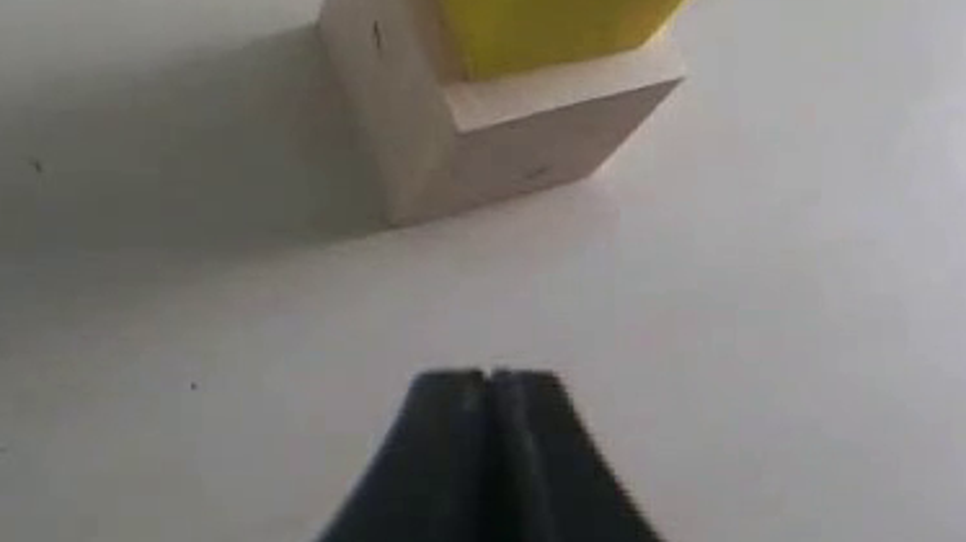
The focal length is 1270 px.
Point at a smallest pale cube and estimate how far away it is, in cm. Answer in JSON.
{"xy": [453, 140], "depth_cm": 35.9}
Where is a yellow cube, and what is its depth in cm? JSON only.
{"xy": [523, 11], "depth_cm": 32.8}
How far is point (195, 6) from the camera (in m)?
0.435
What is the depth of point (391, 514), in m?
0.088
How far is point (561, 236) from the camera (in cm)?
43.7
